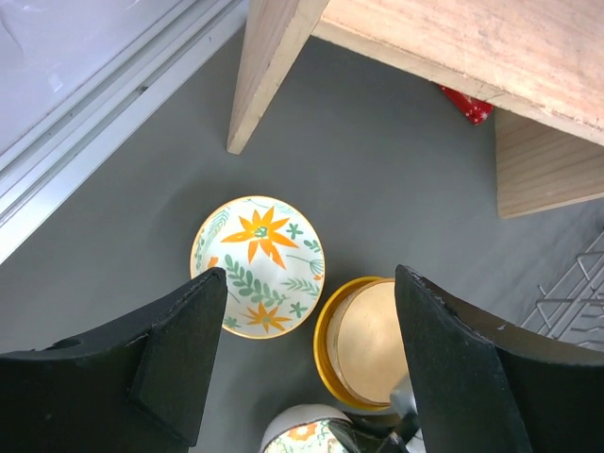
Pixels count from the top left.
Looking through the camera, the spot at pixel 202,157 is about 15 inches away.
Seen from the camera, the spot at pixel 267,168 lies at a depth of 16 inches.
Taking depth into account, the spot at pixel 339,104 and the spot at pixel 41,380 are 17 inches apart.
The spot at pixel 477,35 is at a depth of 10 inches.
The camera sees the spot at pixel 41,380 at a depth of 2 inches.
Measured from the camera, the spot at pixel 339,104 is 18 inches away.
